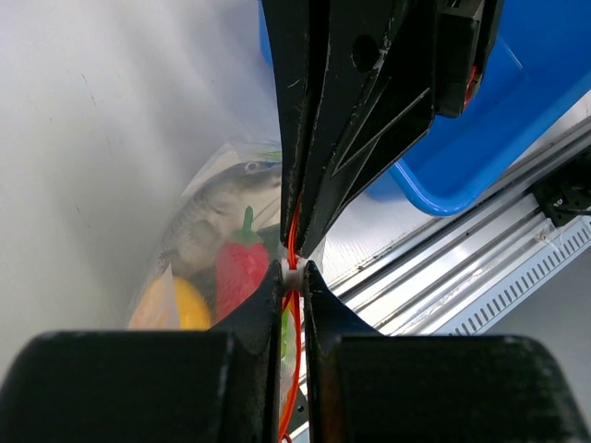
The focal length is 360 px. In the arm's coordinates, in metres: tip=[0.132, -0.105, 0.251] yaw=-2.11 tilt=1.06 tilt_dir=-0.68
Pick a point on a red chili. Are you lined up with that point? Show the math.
Red chili: at (243, 258)
Where the gripper would land if lowered vertically: (264, 273)
Gap right in the image ≈ -0.013 m
Gap up in the image ≈ 0.010 m
Image right, in the arm's axes = (cos(yaw), sin(yaw)) = (cos(-2.11), sin(-2.11)) = (-0.513, -0.858)
Image up, in the arm's axes = (-sin(yaw), cos(yaw)) = (0.858, -0.513)
Move = gap right · image right + gap up · image up = -0.013 · (-0.513, -0.858) + 0.010 · (0.858, -0.513) = (0.015, 0.006) m
Target = tip + move = (0.132, -0.105) + (0.015, 0.006) = (0.147, -0.099) m
Length of the move = √(0.015² + 0.006²) = 0.016 m
Lined up (within 0.02 m)? 0.016 < 0.02, so yes
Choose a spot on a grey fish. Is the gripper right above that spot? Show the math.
Grey fish: at (212, 214)
Where the gripper would land if lowered vertically: (264, 273)
Gap right in the image ≈ -0.034 m
Gap up in the image ≈ 0.043 m
Image right, in the arm's axes = (cos(yaw), sin(yaw)) = (cos(-2.11), sin(-2.11)) = (-0.513, -0.858)
Image up, in the arm's axes = (-sin(yaw), cos(yaw)) = (0.858, -0.513)
Move = gap right · image right + gap up · image up = -0.034 · (-0.513, -0.858) + 0.043 · (0.858, -0.513) = (0.054, 0.007) m
Target = tip + move = (0.132, -0.105) + (0.054, 0.007) = (0.186, -0.098) m
Length of the move = √(0.054² + 0.007²) = 0.054 m
Lined up (within 0.02 m)? 0.054 ≥ 0.02, so no
